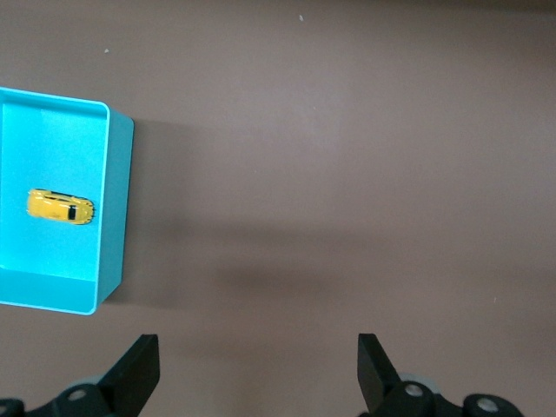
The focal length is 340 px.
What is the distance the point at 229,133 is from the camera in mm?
568

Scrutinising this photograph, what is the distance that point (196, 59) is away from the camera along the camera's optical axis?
55.0 centimetres

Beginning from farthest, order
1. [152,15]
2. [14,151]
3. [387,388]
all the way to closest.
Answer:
1. [14,151]
2. [152,15]
3. [387,388]

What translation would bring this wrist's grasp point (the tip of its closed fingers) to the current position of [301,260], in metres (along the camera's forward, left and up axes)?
(0.437, -0.048, -0.023)

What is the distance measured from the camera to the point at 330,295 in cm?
61.1

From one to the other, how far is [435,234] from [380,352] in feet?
1.70

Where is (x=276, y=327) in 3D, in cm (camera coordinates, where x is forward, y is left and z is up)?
(62.1, 0.7, -21.4)

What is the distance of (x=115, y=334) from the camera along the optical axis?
626mm

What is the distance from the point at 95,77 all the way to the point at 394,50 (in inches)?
19.55

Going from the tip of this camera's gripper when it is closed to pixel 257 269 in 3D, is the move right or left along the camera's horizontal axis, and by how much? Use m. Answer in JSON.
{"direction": "left", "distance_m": 0.031}

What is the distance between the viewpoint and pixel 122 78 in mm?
555

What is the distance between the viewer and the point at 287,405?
64.6 cm

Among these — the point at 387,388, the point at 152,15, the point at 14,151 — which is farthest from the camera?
the point at 14,151

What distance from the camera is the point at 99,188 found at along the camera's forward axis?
0.58m

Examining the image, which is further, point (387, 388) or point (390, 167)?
point (390, 167)

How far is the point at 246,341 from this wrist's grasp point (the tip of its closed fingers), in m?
0.50

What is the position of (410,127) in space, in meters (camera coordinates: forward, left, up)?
(0.563, -0.218, 0.143)

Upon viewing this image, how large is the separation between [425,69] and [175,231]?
503 mm

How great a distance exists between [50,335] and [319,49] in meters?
0.71

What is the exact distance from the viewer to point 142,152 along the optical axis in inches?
22.60

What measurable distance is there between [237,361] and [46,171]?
484 mm

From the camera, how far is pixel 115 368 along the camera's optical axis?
0.12 metres

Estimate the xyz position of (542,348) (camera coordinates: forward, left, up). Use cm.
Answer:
(62.3, -48.8, -25.5)

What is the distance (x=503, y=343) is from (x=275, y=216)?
1.597 ft

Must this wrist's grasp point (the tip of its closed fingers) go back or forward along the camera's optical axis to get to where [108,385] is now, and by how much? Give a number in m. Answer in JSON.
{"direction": "back", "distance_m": 0.050}

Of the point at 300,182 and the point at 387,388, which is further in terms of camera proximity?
the point at 300,182

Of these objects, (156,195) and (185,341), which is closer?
(156,195)
